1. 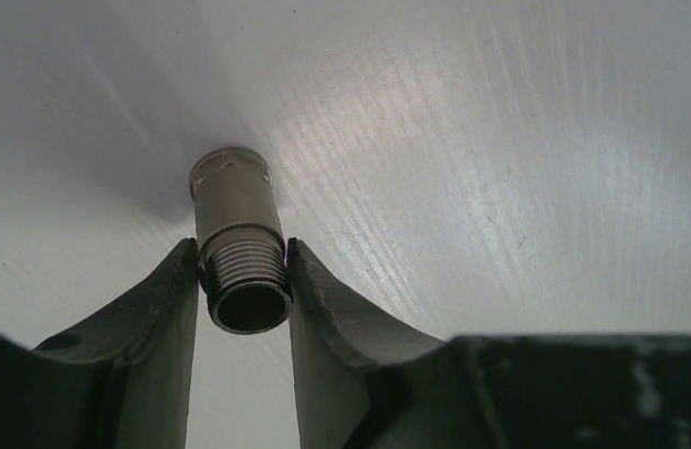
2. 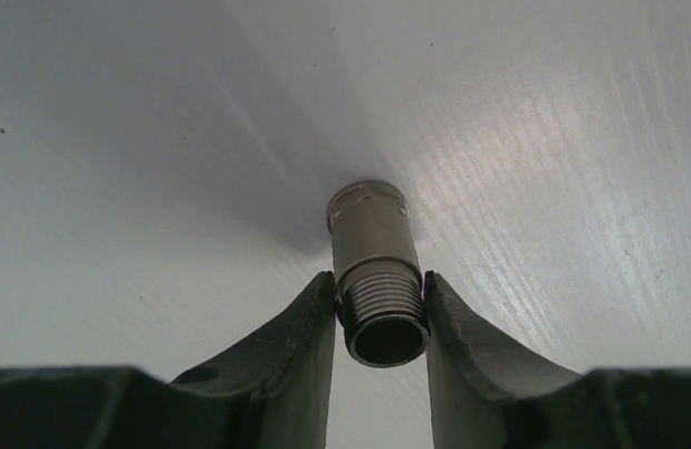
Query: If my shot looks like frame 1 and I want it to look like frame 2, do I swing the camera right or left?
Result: Left
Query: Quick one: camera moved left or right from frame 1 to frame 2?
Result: Left
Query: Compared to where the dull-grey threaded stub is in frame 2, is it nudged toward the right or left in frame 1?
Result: Left
